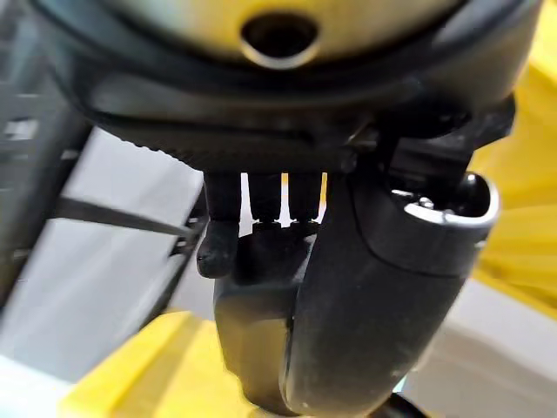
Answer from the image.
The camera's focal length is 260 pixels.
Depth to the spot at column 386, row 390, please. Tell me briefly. The distance between the lens and the spot at column 386, row 390 is 8.6 cm.
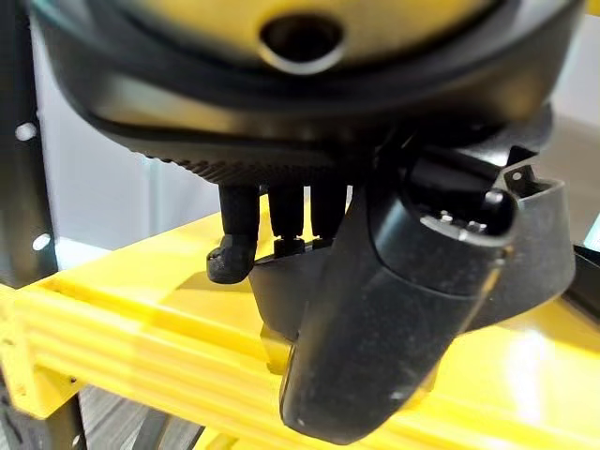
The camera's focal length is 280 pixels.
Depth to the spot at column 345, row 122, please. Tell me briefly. The distance between the lens and the spot at column 345, row 122 is 5.3 cm.
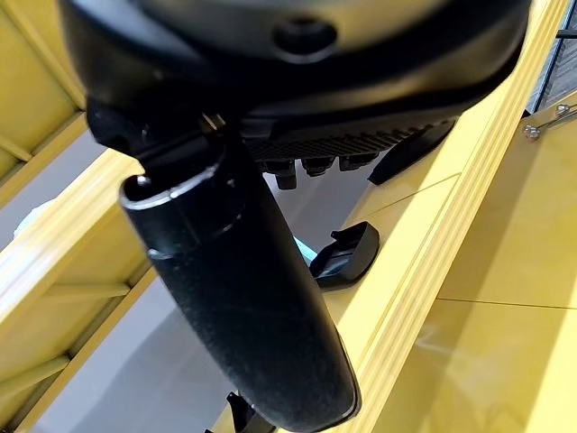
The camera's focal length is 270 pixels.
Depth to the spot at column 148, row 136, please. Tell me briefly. The distance between the lens and the spot at column 148, row 136 is 5.6 cm.
